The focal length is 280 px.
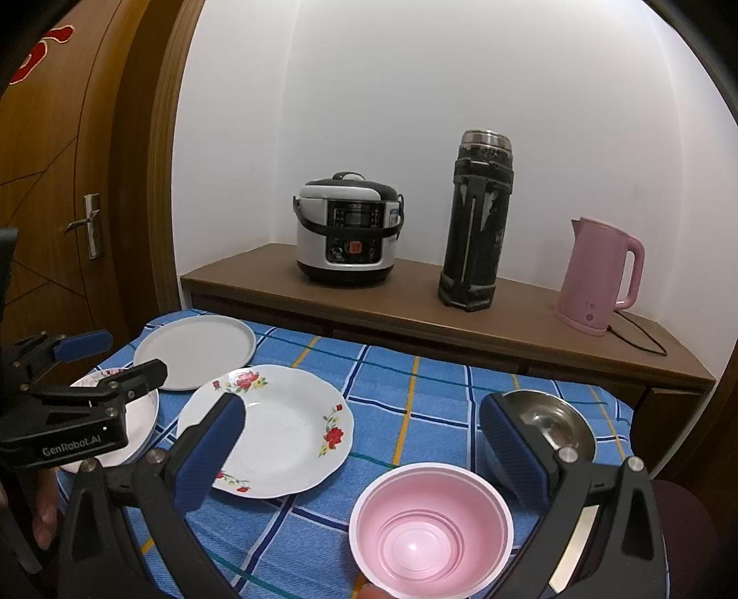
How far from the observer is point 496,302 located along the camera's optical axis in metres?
0.55

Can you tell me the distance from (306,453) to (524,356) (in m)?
0.37

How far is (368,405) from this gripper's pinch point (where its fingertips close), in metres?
0.20

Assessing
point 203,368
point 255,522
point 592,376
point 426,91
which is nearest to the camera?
point 255,522

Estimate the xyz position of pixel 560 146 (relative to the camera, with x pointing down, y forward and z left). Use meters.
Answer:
(-0.483, 0.544, -0.569)

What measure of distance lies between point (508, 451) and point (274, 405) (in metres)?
0.27

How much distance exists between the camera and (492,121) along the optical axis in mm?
582

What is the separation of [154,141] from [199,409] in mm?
510

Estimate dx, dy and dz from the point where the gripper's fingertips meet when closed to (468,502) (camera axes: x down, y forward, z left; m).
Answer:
(0.116, 0.051, -0.087)

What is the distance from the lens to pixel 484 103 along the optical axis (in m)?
0.56

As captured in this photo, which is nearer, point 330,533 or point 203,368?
point 330,533

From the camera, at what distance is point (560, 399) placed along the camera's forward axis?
0.827 feet

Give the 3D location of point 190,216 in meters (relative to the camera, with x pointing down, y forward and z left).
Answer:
(-0.226, 0.532, 0.388)

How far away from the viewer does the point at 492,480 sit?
22.9 centimetres

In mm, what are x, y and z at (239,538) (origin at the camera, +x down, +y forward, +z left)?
(178, 157, 97)

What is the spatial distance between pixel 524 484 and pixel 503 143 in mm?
521

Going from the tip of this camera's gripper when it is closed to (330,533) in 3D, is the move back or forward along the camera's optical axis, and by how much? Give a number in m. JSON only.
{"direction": "forward", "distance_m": 0.049}

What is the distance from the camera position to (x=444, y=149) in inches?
25.82

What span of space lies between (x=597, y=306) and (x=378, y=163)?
66.7 centimetres

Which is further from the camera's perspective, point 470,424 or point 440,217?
point 440,217

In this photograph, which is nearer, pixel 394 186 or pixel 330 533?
pixel 330 533

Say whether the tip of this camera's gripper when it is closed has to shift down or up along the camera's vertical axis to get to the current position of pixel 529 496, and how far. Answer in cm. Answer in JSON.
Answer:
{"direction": "down", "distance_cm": 2.0}

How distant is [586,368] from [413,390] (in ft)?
1.10

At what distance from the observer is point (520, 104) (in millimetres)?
531

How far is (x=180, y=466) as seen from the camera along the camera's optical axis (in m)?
0.06

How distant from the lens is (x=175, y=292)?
1.746 ft

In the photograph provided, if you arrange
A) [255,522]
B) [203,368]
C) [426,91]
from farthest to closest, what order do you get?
[426,91] → [203,368] → [255,522]
